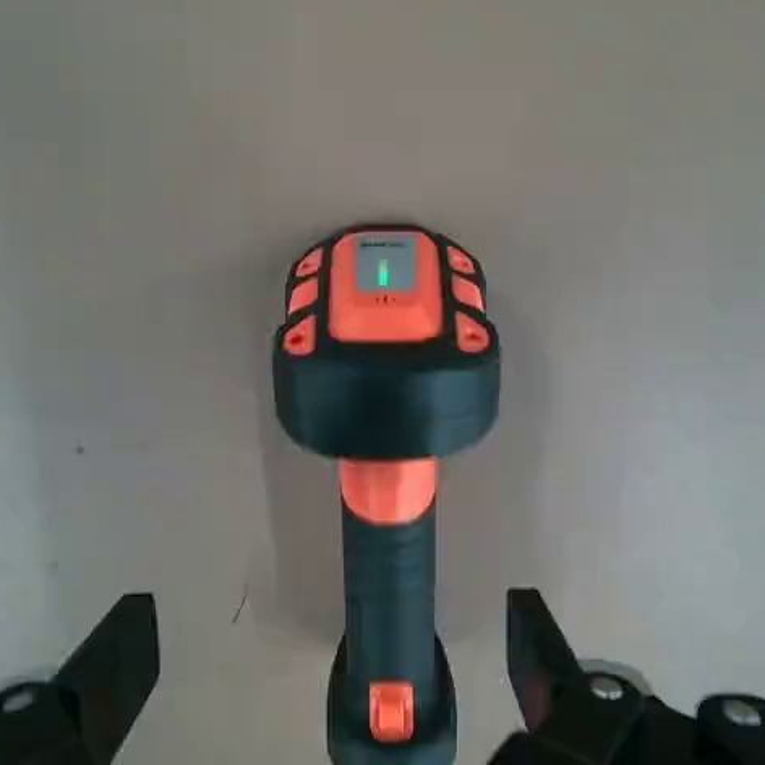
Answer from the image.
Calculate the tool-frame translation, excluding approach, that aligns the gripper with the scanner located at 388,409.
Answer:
right: 13 millimeters / up: 44 millimeters
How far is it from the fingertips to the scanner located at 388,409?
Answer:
about 51 millimeters
